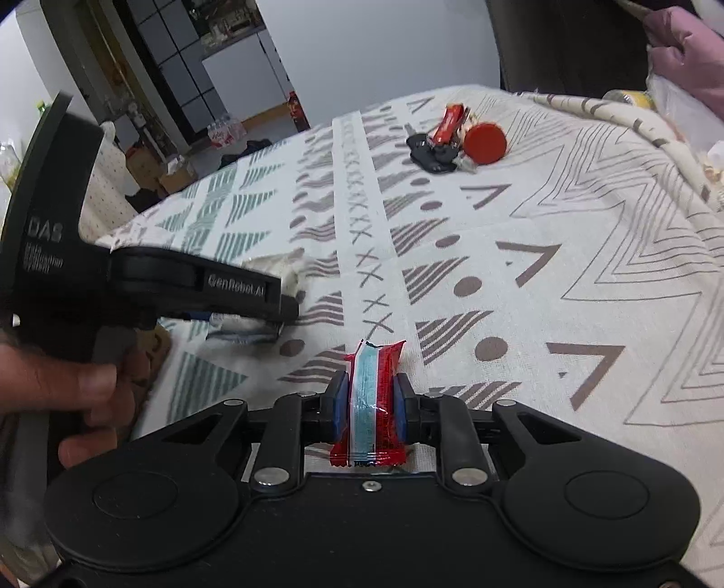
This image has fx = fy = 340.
Which of point [186, 82] and point [502, 340] is at the front, depth-wise? Reply in plain English.
It's point [502, 340].
Using depth, how far is point [146, 92] from point [186, 82]? [feet] Reply in plain English.
Estimated: 1.4 feet.
Range to point [201, 139]? [feet] Reply in plain English.
Maybe 9.1 feet.
